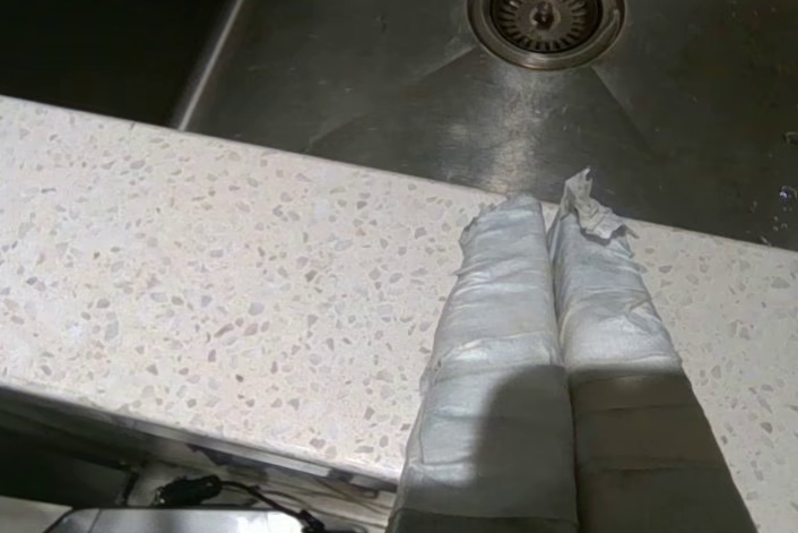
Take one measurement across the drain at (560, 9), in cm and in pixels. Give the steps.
Actual size ~ 11.4 cm
Endpoints: (469, 9), (622, 9)
Size in the image = 622 - 469 = 153 px
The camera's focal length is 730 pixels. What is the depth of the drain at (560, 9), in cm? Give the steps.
Depth = focal length * actual size / size in the image = 730 * 11.4 / 153 = 54.4 cm
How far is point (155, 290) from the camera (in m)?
0.213
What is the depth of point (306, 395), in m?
0.201
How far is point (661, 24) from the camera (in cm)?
53.6
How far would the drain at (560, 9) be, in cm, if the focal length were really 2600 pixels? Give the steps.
Depth = focal length * actual size / size in the image = 2600 * 11.4 / 153 = 193.7 cm
